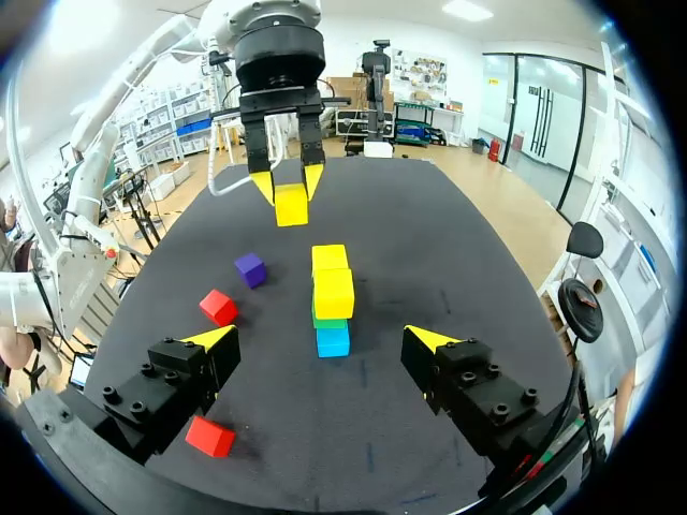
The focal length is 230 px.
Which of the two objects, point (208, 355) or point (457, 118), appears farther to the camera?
point (457, 118)

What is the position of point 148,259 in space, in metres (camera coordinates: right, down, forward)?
(-0.343, 0.018, 0.333)

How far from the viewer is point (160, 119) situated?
3186mm

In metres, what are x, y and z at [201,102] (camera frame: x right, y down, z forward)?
(-2.424, -2.809, 3.143)

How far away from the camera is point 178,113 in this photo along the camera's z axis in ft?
10.471

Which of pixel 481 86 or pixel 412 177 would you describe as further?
pixel 481 86

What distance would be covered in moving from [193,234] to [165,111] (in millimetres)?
4971

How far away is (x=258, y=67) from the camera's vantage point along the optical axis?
11.3cm

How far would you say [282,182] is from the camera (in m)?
0.528

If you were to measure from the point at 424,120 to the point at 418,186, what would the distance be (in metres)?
4.150

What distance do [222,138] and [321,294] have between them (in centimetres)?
447.3

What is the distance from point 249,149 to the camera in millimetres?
192

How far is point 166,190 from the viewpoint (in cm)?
237.9

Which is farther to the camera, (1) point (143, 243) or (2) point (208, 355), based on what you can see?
(1) point (143, 243)

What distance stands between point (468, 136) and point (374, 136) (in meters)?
3.062

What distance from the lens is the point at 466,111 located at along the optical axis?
3.434 metres

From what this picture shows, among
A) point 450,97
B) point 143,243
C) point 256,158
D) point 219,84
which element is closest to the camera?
point 256,158

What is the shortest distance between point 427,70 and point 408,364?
4.900 meters

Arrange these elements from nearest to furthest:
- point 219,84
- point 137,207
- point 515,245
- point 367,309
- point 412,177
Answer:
point 367,309 < point 412,177 < point 137,207 < point 515,245 < point 219,84

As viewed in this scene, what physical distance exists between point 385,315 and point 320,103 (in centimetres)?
23.6

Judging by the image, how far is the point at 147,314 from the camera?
0.241 meters

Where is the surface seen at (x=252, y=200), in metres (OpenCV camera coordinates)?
(-0.166, -0.109, 0.471)

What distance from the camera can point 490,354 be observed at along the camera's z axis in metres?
0.060
